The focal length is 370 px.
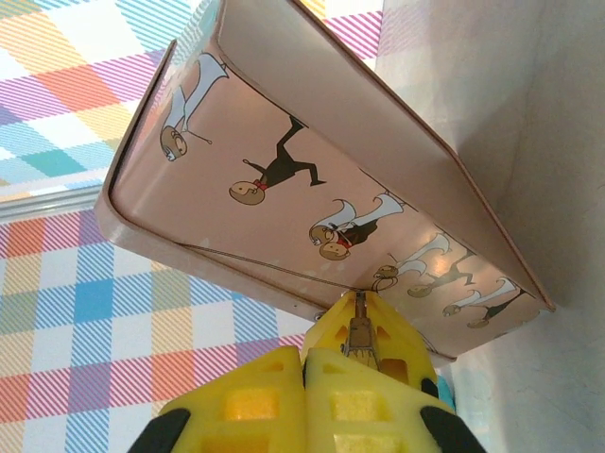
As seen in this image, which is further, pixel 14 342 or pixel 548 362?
pixel 14 342

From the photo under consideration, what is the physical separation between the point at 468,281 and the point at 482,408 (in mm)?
289

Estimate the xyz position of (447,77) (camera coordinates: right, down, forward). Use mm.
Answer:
(133, -134, 328)

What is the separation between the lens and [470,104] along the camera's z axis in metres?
0.295

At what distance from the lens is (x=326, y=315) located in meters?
0.162

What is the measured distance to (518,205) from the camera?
9.81 inches

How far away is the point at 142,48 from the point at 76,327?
592 millimetres

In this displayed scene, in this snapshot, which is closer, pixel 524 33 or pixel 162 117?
pixel 162 117

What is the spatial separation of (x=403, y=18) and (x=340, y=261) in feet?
1.272

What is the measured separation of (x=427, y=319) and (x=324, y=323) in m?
0.057

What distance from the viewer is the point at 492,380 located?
340 millimetres

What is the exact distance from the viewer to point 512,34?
0.731ft

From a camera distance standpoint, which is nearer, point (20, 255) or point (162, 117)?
point (162, 117)

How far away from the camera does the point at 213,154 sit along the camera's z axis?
11.2cm

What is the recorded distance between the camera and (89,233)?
0.849m

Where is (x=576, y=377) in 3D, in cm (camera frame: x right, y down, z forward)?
(16.5, 8.9, 21.8)

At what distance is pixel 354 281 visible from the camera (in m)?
0.159

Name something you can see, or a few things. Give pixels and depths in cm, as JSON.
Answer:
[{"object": "padlock", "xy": [359, 335], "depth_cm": 12.9}]
